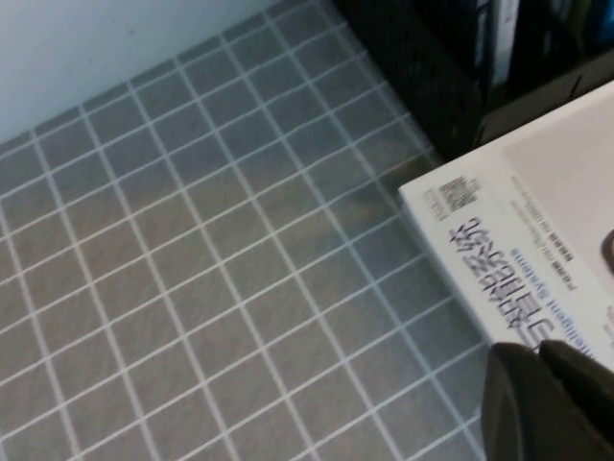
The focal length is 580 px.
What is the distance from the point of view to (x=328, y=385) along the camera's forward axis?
439mm

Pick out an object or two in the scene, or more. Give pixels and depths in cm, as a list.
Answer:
- grey gridded table [192, 269]: 49.7 cm
- white magazine [538, 211]: 44.1 cm

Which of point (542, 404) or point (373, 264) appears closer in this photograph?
point (542, 404)

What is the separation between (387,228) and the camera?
1.630ft

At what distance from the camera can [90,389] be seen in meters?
0.455

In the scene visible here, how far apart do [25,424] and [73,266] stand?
5.29 inches

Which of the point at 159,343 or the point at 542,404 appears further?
the point at 159,343

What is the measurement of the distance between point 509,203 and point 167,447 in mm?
315

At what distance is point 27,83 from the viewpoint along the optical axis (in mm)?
539

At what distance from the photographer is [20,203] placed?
54.7 cm

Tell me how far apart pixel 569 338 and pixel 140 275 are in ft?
1.109

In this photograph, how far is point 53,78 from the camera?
55.0cm

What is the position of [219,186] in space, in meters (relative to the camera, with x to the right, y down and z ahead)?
(-0.077, -0.047, 0.533)

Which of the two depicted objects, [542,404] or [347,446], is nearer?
[542,404]

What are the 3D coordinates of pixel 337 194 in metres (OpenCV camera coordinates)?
(0.030, -0.039, 0.518)

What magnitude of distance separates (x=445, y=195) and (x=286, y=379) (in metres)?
0.188

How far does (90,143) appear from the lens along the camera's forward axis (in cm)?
57.1

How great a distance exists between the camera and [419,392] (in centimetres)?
43.1
